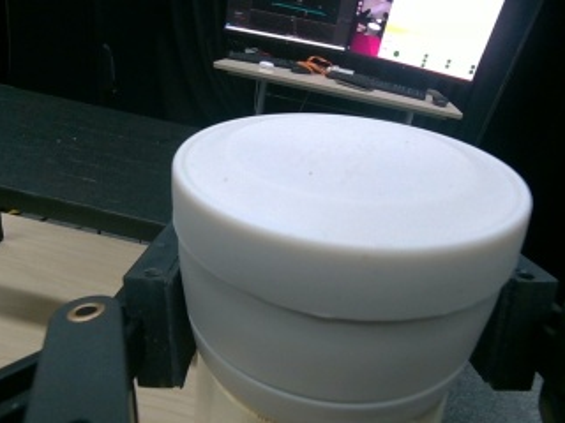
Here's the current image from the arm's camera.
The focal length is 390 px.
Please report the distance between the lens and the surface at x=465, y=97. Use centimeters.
~165.1 centimeters
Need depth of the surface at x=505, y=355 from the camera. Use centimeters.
~7.4 centimeters
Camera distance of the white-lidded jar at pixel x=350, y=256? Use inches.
~1.9 inches
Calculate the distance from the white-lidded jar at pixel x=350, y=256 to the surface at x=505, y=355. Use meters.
~0.048 meters
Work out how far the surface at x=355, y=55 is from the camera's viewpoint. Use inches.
~68.4 inches
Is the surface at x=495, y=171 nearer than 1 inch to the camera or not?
No
